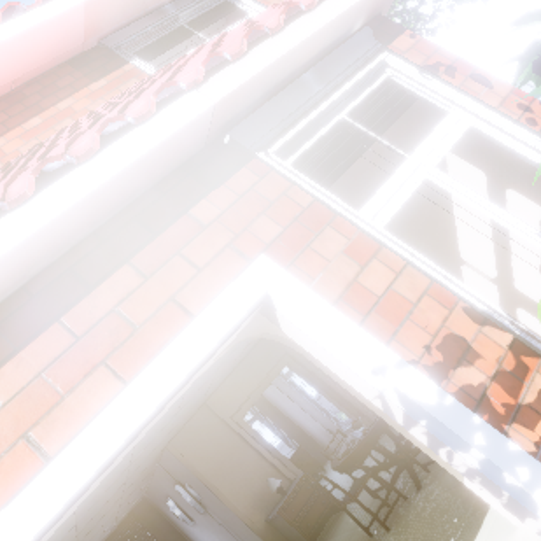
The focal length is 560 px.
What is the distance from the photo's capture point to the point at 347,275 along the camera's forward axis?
8.21 ft

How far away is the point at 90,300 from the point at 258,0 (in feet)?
21.0

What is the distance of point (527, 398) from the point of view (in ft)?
7.91

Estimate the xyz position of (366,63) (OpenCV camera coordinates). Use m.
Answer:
(0.54, -1.22, 3.39)

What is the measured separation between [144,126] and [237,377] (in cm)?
890

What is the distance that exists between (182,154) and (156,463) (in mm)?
9049

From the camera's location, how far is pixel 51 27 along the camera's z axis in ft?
17.4

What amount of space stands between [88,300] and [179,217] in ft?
1.87

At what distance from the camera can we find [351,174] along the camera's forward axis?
15.1 feet

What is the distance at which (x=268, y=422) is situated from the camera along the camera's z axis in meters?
14.7

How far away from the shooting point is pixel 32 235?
6.14 feet

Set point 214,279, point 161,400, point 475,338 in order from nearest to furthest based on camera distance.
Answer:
point 161,400, point 214,279, point 475,338

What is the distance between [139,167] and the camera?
2.24 metres

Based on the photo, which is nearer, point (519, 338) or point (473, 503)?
point (519, 338)

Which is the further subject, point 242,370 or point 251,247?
point 242,370

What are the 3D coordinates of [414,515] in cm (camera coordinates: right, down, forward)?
(147, 261, 656)

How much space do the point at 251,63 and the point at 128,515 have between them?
40.1 feet

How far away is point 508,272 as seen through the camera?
4.38 m

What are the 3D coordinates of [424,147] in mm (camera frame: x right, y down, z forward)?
(789, -662, 3159)

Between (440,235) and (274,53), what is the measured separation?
7.41ft

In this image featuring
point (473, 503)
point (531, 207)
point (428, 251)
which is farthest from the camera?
point (473, 503)

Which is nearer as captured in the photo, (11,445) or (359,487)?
(11,445)

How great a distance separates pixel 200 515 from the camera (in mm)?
10966
